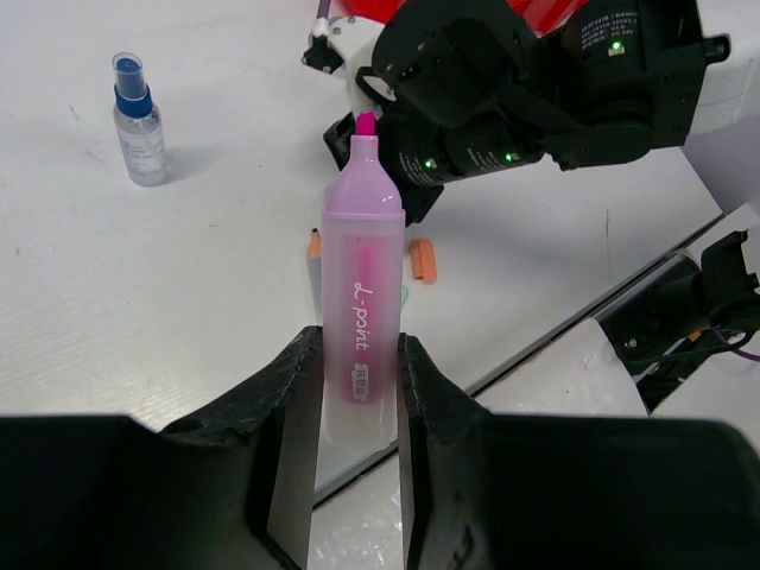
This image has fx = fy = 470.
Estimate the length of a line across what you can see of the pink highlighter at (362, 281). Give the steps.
True span ≈ 2.2 cm
Edges: (323, 281), (400, 281)
Span in the image = 400 − 323 = 77 px
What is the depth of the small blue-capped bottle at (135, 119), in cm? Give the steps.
True span ≈ 3.1 cm
Edges: (115, 125), (159, 114)
Span in the image = √((159 − 115)² + (125 − 114)²) = 45 px
Distance = focal length × true span ÷ span in the image = 470 × 3.1 ÷ 45 = 32.4 cm
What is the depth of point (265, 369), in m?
0.108
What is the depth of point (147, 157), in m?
0.362
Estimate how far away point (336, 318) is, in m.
0.133
